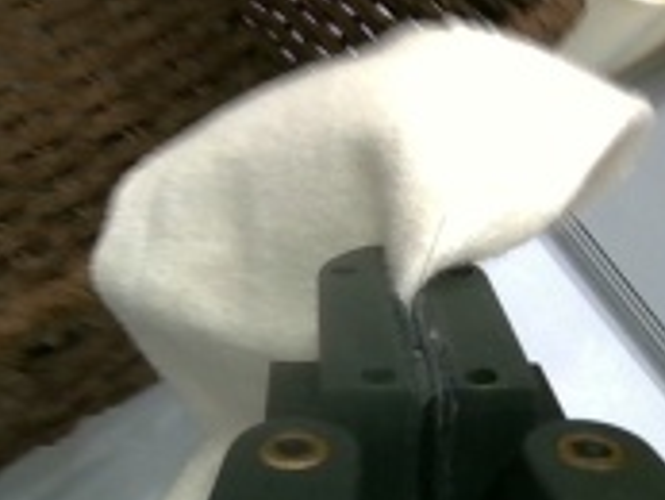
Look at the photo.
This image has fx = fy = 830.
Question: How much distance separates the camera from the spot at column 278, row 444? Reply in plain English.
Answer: I'd say 7.2 cm.

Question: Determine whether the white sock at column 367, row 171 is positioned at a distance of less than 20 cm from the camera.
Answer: Yes

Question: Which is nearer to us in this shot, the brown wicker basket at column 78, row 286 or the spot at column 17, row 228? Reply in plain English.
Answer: Pretty sure it's the brown wicker basket at column 78, row 286.

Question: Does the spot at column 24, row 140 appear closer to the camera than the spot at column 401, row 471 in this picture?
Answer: No

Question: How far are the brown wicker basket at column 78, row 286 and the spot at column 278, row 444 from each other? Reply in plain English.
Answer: Around 6.3 cm, point to point.

